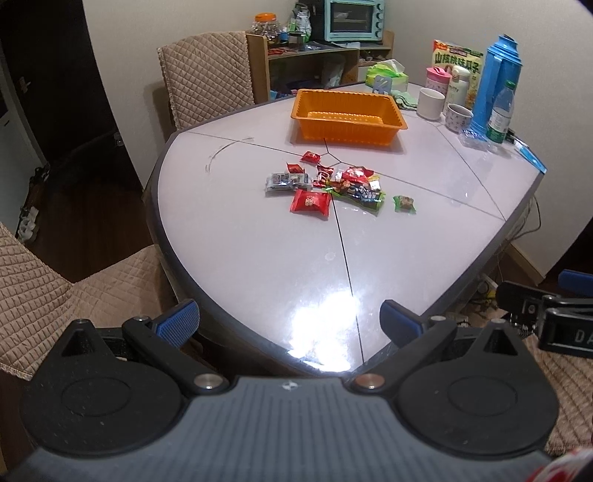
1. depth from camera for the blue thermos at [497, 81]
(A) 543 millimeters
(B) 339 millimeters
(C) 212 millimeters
(A)
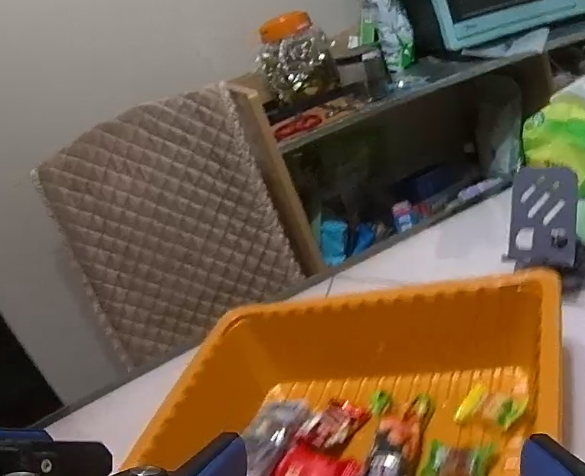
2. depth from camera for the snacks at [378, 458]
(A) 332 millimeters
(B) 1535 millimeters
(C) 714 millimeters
(A)
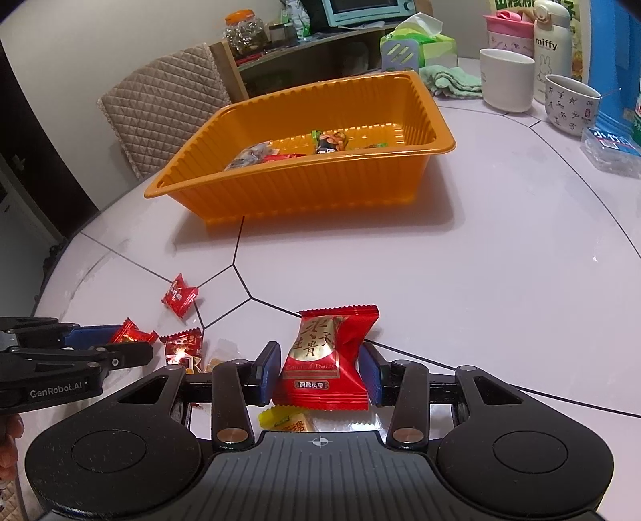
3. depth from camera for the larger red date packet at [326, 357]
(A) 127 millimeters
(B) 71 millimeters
(A)
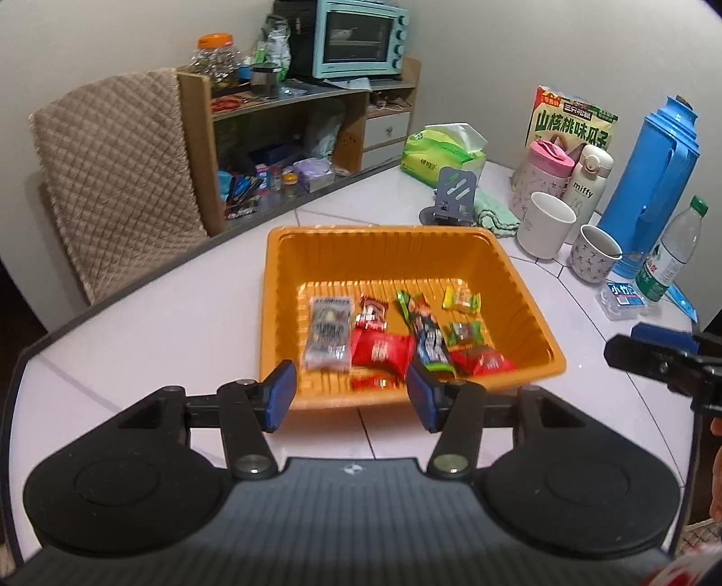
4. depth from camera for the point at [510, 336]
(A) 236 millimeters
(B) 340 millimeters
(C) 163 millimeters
(B)
